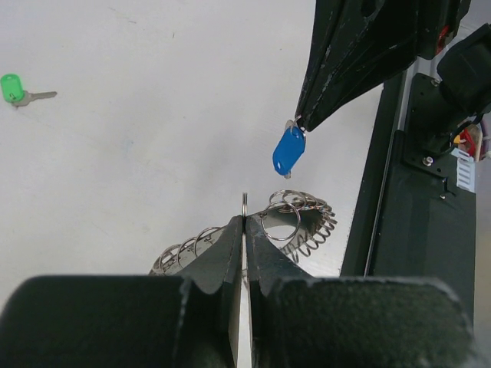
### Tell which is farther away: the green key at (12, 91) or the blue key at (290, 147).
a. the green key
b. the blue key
a

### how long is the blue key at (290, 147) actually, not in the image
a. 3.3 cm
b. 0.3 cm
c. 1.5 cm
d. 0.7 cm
a

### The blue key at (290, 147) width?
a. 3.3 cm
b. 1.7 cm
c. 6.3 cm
b

